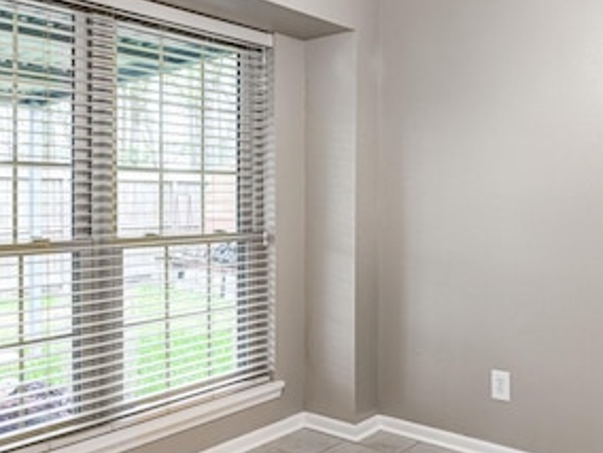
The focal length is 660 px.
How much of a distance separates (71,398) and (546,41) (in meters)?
2.42

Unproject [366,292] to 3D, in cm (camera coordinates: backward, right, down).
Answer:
(-338, 34, 33)

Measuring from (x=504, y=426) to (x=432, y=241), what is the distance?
2.97ft

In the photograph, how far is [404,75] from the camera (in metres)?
3.27

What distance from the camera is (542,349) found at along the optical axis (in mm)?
2869

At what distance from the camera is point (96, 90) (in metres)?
2.58

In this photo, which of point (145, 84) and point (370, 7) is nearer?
point (145, 84)

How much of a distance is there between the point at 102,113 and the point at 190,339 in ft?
3.46

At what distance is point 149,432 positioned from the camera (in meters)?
2.77

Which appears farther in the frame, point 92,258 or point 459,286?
point 459,286

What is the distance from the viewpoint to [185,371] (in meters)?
2.97

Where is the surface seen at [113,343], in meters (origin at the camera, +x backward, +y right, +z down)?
(-2.67, -0.74, 0.46)

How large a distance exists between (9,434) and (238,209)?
136 centimetres

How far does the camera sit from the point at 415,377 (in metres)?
3.33

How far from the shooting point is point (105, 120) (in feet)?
8.51

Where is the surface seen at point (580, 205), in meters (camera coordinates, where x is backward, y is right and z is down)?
(-2.72, 1.18, -0.09)

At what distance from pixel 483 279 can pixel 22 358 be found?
1.95 meters

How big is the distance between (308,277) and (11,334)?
154cm

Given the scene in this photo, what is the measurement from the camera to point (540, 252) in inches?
112

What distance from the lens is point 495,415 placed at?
3.04 meters
